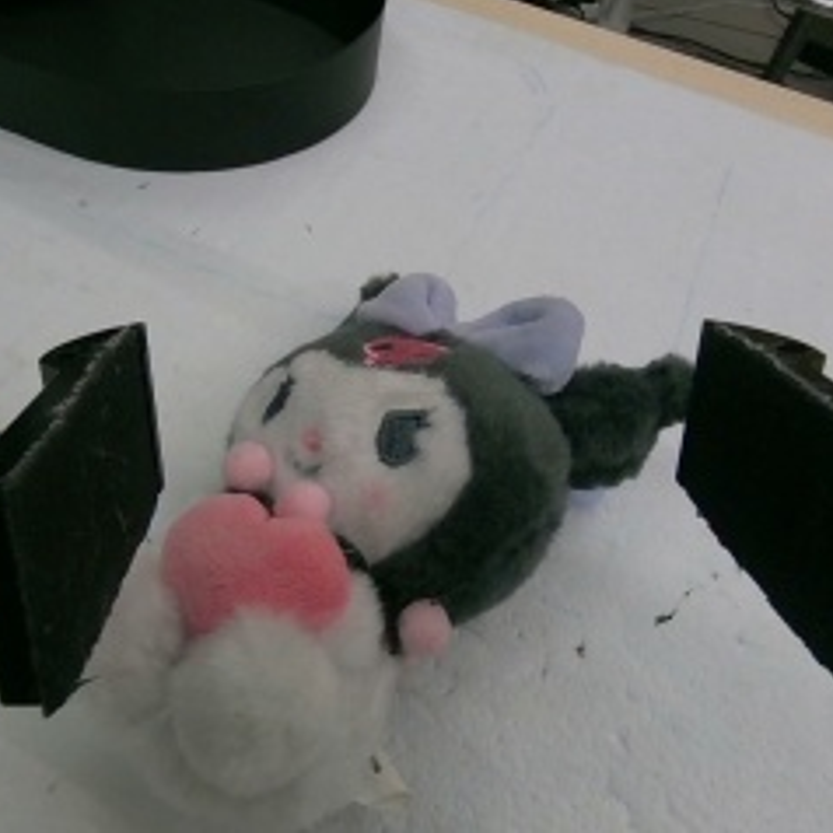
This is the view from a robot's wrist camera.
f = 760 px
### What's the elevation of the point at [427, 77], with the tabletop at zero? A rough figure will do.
0.00m.

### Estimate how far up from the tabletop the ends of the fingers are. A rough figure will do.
0.07m.

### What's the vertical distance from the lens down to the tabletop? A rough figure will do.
0.16m.

